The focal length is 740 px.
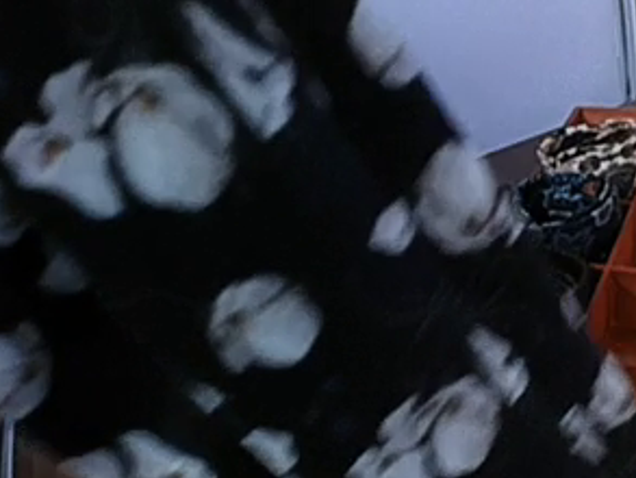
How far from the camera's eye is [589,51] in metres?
0.78

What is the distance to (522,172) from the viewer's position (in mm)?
684

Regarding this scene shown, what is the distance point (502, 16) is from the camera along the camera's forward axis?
0.73 meters

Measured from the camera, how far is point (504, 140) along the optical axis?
30.90 inches

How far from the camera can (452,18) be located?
2.327 ft
